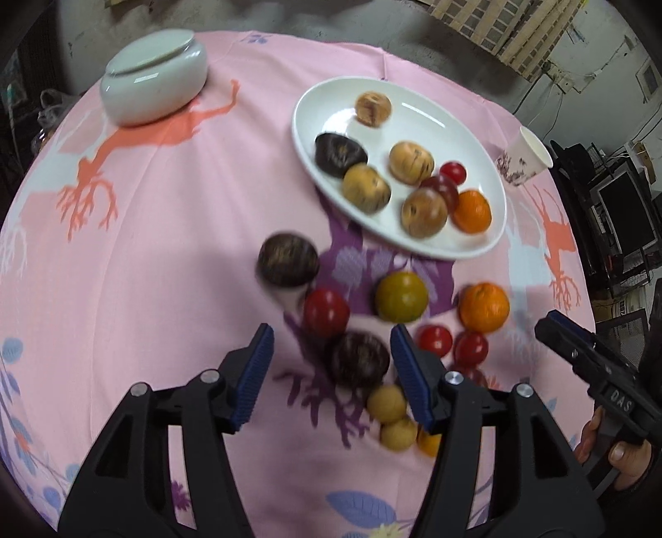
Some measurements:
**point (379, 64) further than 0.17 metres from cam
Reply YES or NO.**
YES.

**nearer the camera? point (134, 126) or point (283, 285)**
point (283, 285)

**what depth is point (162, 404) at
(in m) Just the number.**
0.062

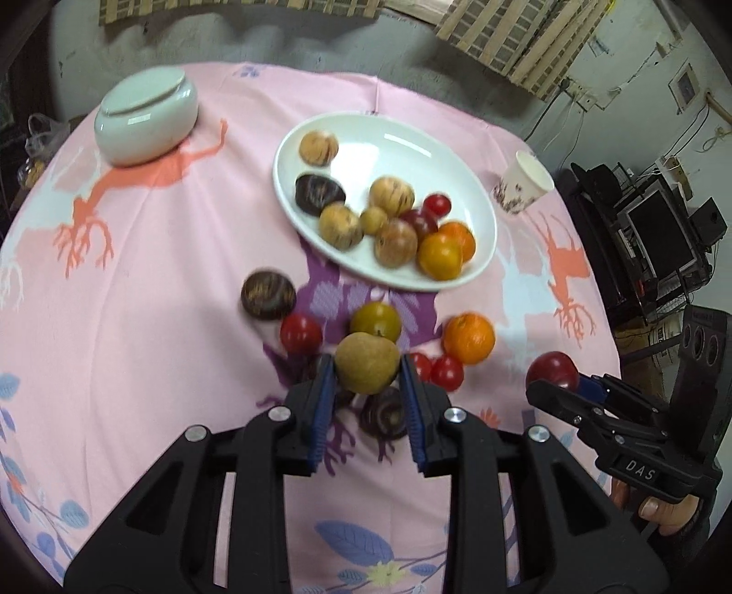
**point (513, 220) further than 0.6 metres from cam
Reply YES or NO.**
NO.

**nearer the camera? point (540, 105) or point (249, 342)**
point (249, 342)

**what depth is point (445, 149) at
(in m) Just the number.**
0.343

